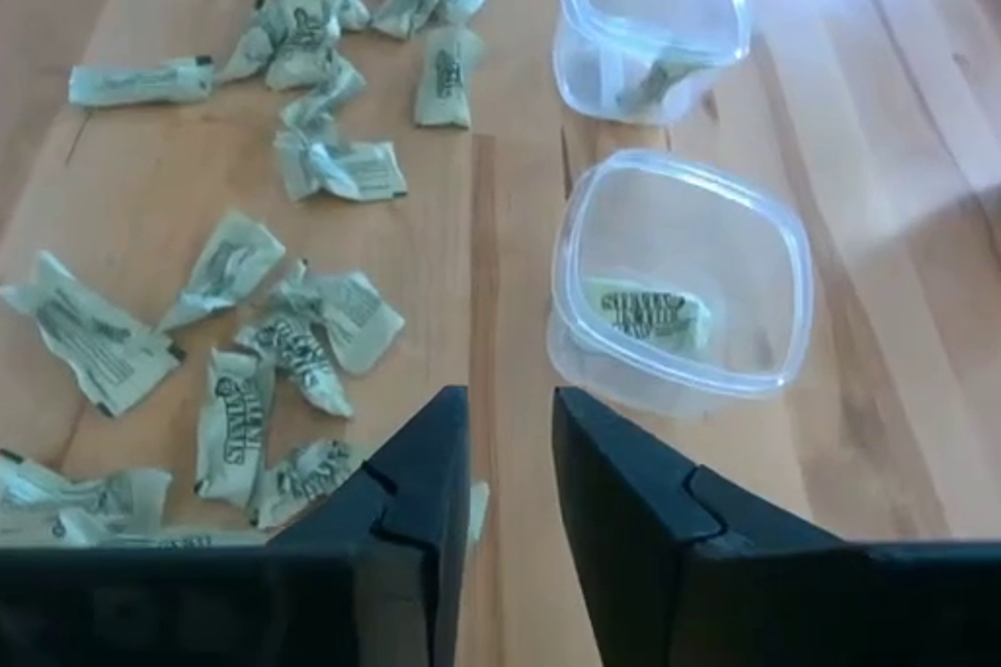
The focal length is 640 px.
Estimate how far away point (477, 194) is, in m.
0.28
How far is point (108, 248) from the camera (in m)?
0.24
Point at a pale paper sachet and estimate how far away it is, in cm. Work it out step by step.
Position in the image: (120, 355)
Endpoints: (35, 275), (149, 389)
Size in pixels = √((149 − 35)² + (389 − 275)²) = 161 px
Physical size ≈ 5.8 cm
Distance = focal length × physical size / size in pixels = 640 × 5.8 / 161 = 23.1 cm
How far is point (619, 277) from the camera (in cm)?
26.4
